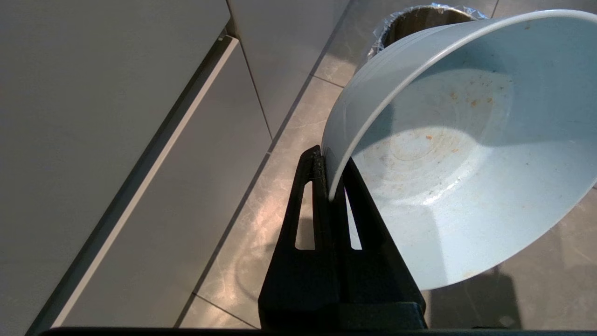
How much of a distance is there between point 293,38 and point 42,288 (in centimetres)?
43.6

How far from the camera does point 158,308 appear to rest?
1.394 ft

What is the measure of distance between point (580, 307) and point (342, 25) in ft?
2.701

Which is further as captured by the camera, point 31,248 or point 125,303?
point 125,303

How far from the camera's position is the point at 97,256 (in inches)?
10.41

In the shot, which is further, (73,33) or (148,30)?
(148,30)

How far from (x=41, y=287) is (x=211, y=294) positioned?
451 millimetres

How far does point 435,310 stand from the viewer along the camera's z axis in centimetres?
61.6

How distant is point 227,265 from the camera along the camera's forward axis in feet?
2.137

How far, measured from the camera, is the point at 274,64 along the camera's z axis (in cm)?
45.9

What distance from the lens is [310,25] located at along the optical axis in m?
0.531

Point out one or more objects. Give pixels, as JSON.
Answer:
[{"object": "pale blue dish", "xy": [466, 163]}]

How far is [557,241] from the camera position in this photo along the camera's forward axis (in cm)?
64.4

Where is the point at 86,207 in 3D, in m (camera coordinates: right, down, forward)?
(-0.159, 0.026, 0.229)

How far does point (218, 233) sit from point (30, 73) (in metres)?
0.411

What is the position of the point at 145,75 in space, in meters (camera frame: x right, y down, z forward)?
(-0.115, -0.074, 0.229)

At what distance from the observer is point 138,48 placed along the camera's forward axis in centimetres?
21.3

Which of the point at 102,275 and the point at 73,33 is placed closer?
the point at 73,33
